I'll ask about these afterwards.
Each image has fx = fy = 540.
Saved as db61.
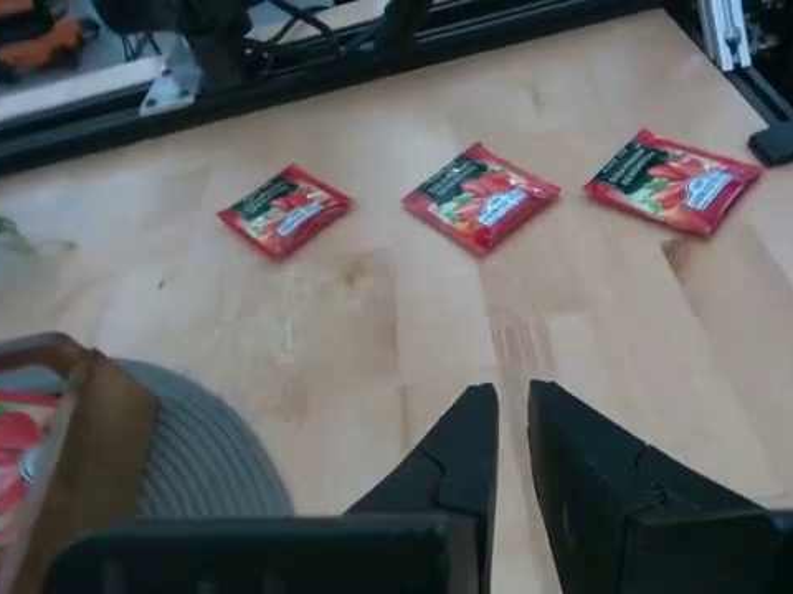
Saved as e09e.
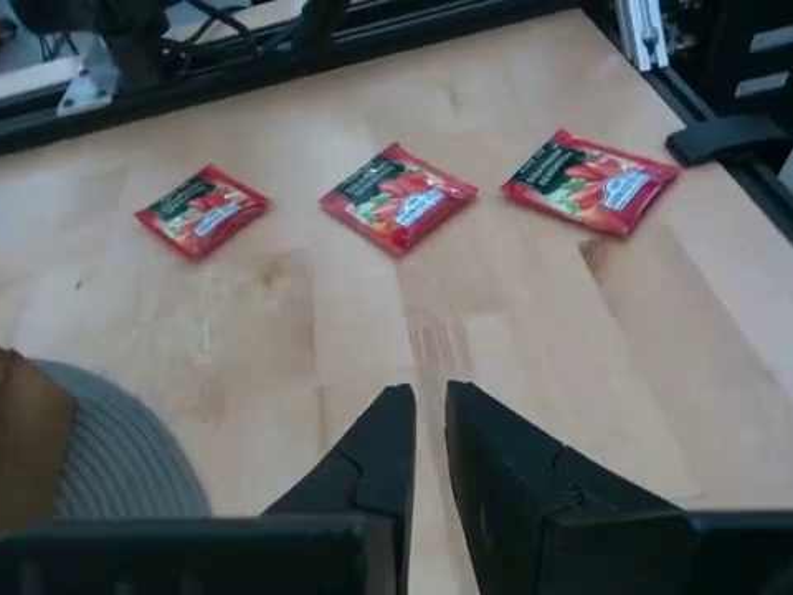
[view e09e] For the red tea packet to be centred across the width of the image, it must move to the left.
